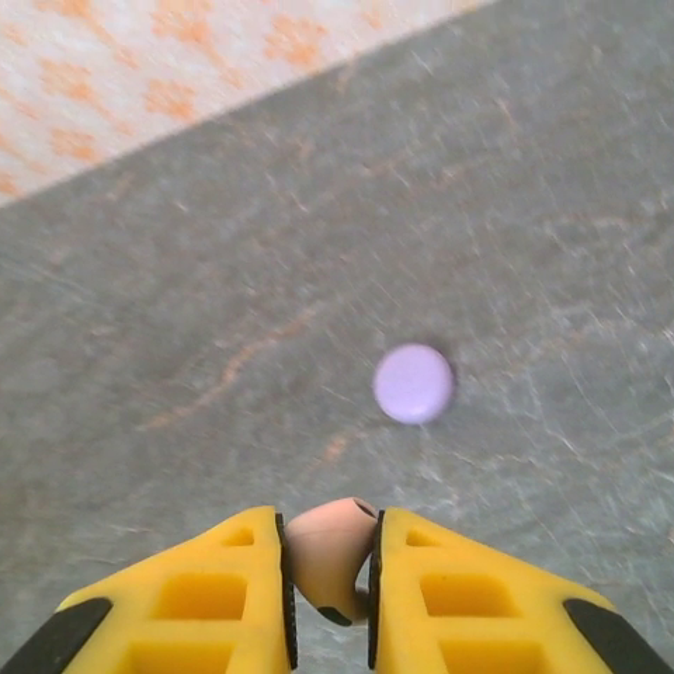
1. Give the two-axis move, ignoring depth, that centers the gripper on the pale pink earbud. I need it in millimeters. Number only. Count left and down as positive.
(1, -7)
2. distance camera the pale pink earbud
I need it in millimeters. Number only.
85
